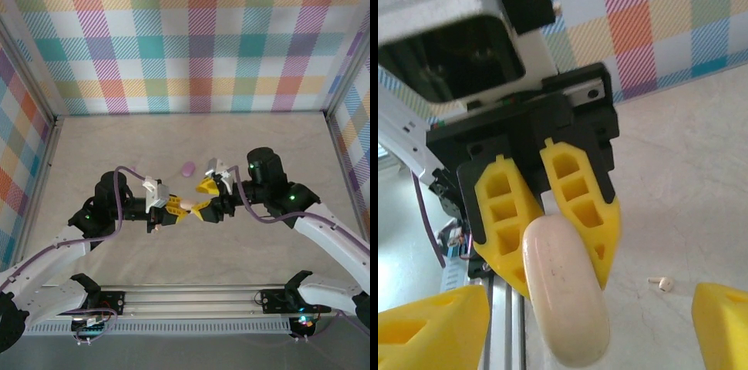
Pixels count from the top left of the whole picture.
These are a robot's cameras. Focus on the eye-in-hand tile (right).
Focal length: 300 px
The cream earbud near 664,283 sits 306 mm from the gripper's fingertips.
